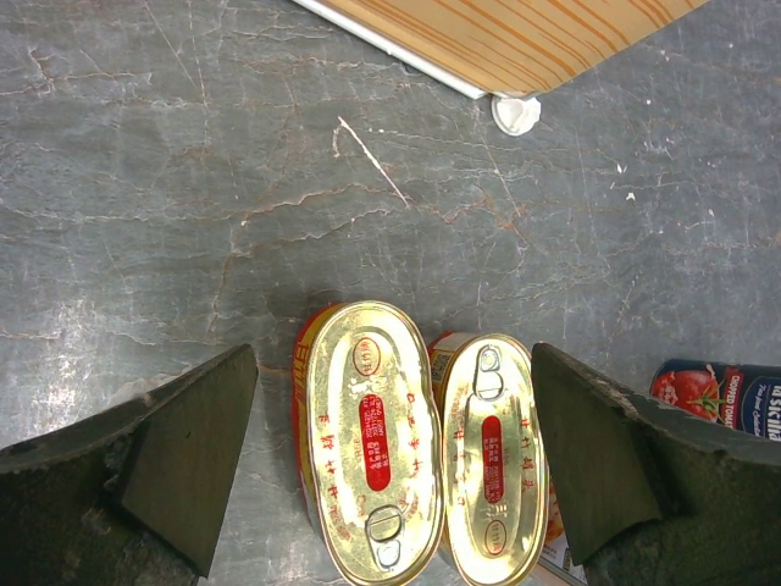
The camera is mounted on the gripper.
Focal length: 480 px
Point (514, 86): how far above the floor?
27 mm
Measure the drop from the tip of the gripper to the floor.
130 mm
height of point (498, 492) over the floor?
39 mm
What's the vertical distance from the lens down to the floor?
266 mm
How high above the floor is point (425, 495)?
40 mm
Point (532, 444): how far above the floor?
40 mm
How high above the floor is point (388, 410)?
40 mm
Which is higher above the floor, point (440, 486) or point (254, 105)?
Point (440, 486)
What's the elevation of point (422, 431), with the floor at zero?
40 mm
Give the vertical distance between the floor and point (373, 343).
41 mm
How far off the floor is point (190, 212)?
0 mm
